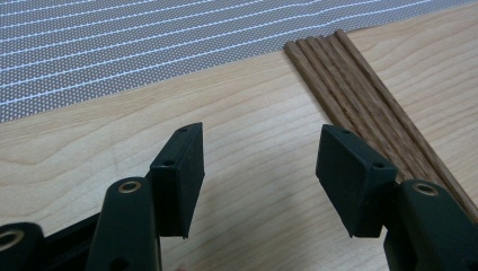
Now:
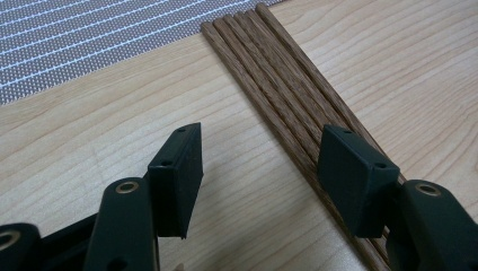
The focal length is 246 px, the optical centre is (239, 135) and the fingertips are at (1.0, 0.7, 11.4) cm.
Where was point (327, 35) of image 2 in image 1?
[399, 67]
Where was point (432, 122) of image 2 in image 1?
out of view
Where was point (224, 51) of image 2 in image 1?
[309, 71]
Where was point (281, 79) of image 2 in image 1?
[361, 105]
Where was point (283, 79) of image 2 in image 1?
[363, 105]
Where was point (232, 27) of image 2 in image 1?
[314, 50]
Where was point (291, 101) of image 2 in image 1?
[371, 126]
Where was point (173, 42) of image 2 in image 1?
[258, 55]
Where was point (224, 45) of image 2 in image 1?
[309, 66]
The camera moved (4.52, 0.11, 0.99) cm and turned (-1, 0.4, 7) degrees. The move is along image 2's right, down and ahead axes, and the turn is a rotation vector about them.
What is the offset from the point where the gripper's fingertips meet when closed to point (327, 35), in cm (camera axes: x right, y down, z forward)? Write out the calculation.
In image 1: (399, 67)
Lens distortion: small
With the camera's turn undone = (399, 67) rotated by (1, -0.4, -7) degrees = (388, 44)
Shift in x = 388 − 327 = 61 px
Pixels from centre = 388 − 239 = 149 px
Depth = (focal length × move right − pixels from centre × move ahead) / shift = (246 × 4.52 − 149 × 0.99) / 61 = (1111.92 − 147.51) / 61 = 964.41 / 61 = 15.8 cm
Right of the camera = (x − centre x) × depth / focal length = (327 − 239) × 15.8 / 246 = 5.7 cm
Down from the camera = (y − centre y) × depth / focal length = (35 − 135) × 15.8 / 246 = -6.4 cm
From the fingertips = (right, down, depth) − fingertips = (5.7, -6.4, 15.8) − (1.0, 0.7, 11.4) = (4.7, -7.1, 4.4) cm
Between the fingers? no
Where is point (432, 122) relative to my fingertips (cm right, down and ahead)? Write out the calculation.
In image 1: out of view, so can't triangulate
Depth ≈ 12.9 cm
Right of the camera ≈ 10.3 cm
Down from the camera ≈ -0.7 cm
From the fingertips = (right, down, depth) − fingertips = (10.3, -0.7, 12.9) − (1.0, 0.7, 11.4) = (9.3, -1.4, 1.5) cm
Between the fingers? no
